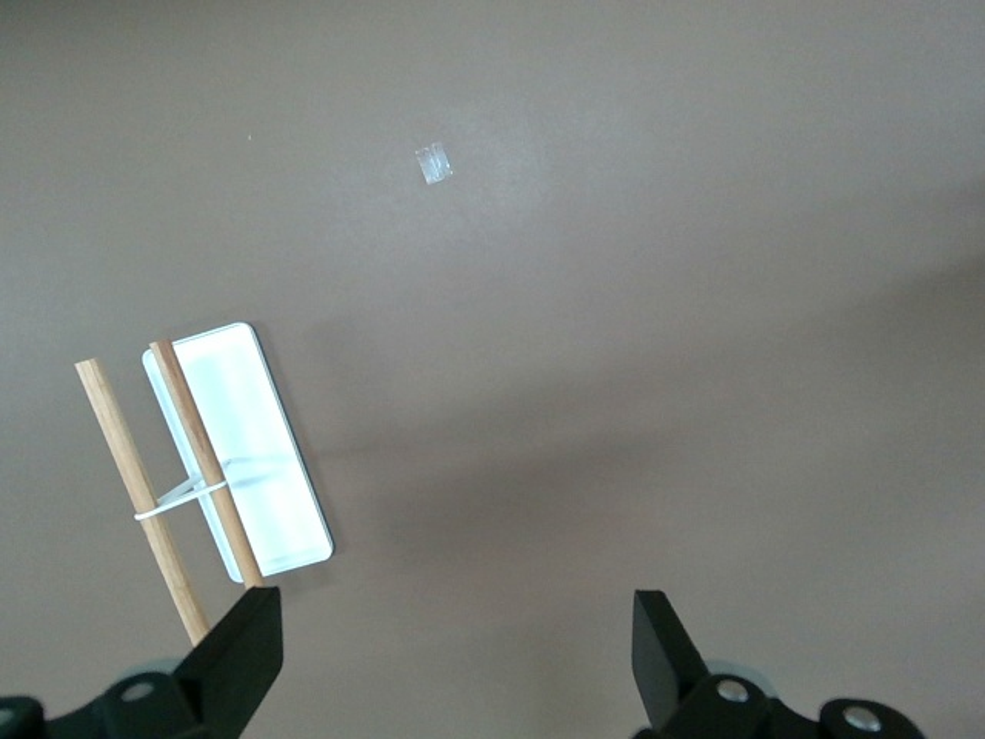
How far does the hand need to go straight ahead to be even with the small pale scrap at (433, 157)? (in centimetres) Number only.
37.7
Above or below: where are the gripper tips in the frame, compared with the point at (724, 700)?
above
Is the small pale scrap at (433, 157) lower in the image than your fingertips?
no
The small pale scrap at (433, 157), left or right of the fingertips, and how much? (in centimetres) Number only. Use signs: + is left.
4.6
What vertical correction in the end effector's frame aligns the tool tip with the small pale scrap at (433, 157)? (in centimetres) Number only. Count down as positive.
-22.1
